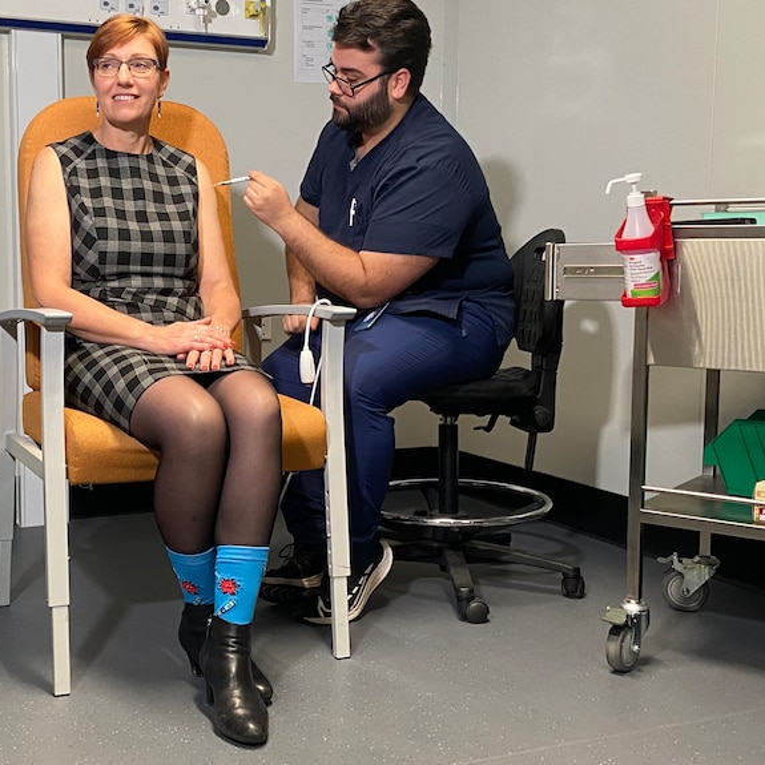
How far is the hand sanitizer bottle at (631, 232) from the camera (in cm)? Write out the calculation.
Edge pixels: (627, 174), (647, 307)
True size: about 21.3 cm
Size in the image = sqrt((647 - 627)^2 + (307 - 174)^2) = 134 px
Focal length: about 1070 px
Distance = focal length * true size / size in the image = 1070 * 21.3 / 134 = 170.1 cm
